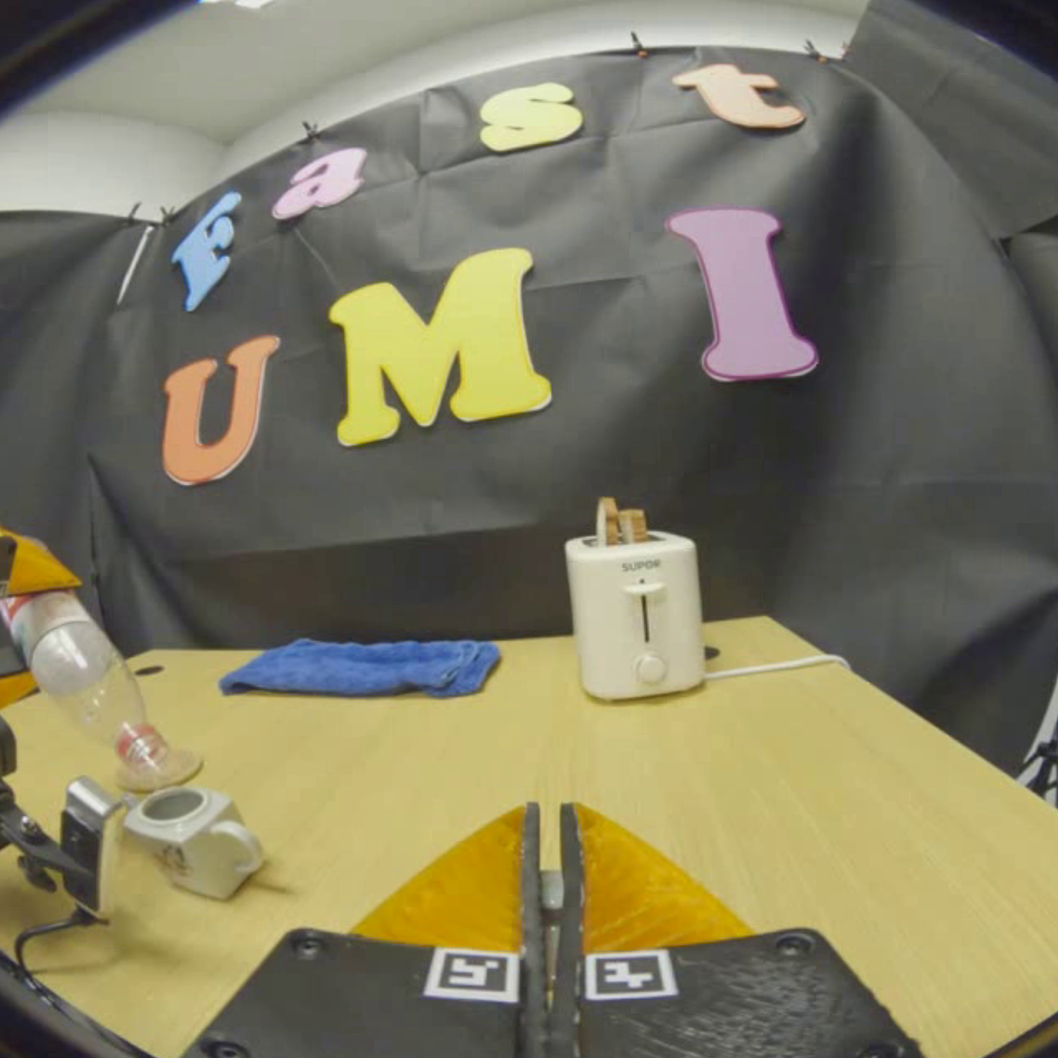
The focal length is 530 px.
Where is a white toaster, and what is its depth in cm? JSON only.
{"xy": [634, 613], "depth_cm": 49.6}
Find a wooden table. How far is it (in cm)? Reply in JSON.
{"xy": [817, 828], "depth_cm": 24.9}
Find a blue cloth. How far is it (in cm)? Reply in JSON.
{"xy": [361, 666], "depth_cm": 64.7}
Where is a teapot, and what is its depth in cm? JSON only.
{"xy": [196, 836], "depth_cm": 19.2}
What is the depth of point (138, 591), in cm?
92.2
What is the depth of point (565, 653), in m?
0.71
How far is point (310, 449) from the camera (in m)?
0.81
